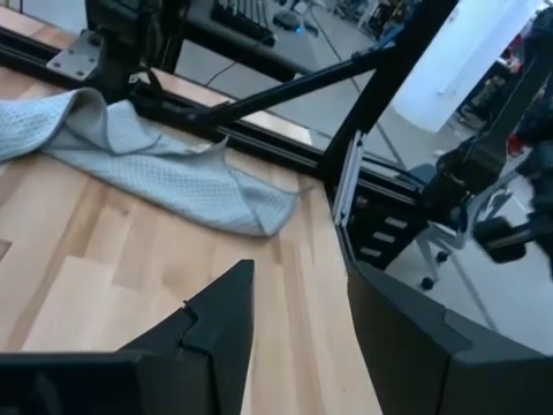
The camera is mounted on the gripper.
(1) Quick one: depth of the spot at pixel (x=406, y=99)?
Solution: approximately 426 centimetres
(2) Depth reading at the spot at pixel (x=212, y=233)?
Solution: approximately 43 centimetres
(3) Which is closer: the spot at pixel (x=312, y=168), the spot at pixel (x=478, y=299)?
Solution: the spot at pixel (x=312, y=168)
